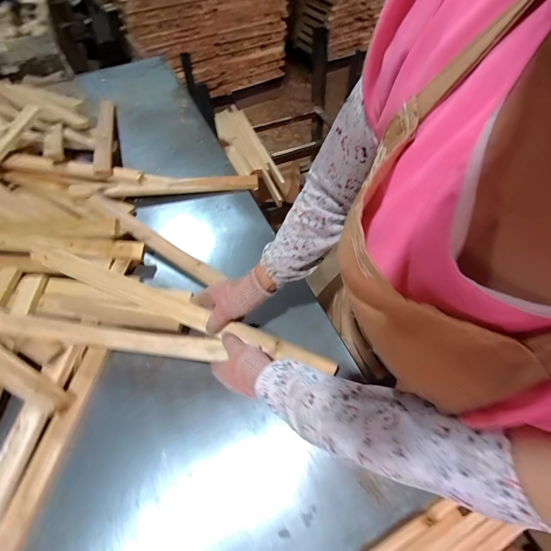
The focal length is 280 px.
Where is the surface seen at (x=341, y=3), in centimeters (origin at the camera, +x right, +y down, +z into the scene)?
(43.4, -176.3, 196.5)

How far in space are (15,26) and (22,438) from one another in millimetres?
1550

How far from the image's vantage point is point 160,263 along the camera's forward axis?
680 millimetres

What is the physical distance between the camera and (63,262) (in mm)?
573

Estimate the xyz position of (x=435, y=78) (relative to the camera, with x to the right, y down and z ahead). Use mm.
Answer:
(102, -124, 185)

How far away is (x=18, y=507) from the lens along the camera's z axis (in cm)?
41.5

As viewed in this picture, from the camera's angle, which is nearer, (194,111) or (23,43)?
(194,111)

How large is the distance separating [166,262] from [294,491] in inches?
21.19

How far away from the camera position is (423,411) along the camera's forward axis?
0.264 m

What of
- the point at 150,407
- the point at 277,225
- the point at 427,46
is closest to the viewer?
the point at 427,46

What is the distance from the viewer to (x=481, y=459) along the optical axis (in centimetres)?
18.4

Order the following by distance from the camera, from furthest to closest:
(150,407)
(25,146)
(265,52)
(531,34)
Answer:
(265,52)
(25,146)
(150,407)
(531,34)

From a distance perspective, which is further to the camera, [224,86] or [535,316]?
[224,86]

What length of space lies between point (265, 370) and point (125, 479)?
310 millimetres

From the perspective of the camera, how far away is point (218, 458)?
480 millimetres

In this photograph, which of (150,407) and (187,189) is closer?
(150,407)

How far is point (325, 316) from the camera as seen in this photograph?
596 mm

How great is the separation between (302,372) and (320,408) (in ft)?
0.213

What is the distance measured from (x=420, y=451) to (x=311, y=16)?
2.861 m

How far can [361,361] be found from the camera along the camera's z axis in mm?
533

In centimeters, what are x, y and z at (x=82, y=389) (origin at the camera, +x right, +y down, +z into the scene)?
(-35.2, 21.1, 51.8)

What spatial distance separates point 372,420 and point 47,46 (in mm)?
1704

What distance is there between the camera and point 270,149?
2060 mm
